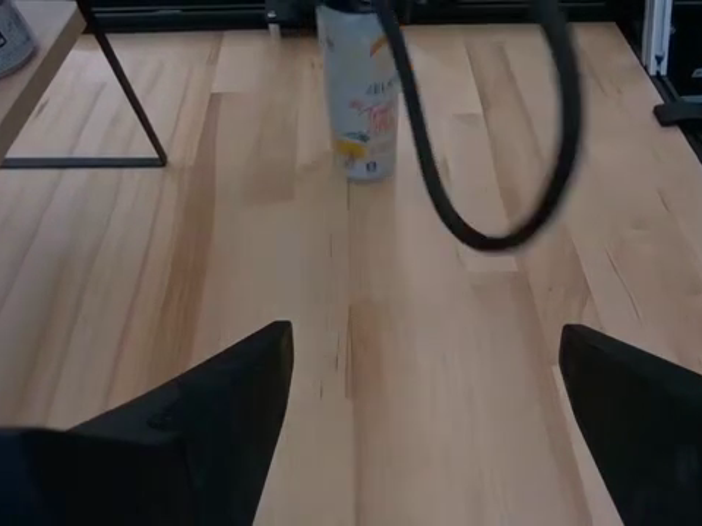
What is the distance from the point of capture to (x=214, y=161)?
44.6cm

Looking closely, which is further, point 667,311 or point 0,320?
point 0,320

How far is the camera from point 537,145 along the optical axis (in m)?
0.438

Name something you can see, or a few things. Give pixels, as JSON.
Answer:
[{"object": "black cable", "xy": [493, 240]}]

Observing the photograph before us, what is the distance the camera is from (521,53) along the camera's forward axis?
1.713ft

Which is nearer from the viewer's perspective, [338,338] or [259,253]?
[338,338]

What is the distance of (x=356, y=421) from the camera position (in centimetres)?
30.5

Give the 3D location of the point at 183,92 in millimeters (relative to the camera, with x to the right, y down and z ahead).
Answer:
(-171, -175, 506)

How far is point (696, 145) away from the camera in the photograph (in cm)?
42.8

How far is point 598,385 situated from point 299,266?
0.992 feet

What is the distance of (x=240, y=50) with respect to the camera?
545mm

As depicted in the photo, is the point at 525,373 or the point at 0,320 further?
the point at 0,320

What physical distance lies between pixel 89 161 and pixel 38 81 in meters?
0.175

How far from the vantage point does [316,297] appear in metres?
0.359

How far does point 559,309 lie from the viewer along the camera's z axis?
340 mm

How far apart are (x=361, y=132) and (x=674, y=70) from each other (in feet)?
1.635

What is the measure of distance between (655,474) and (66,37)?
0.376m

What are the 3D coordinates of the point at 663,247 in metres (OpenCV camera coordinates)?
(0.256, -0.013, 0.364)
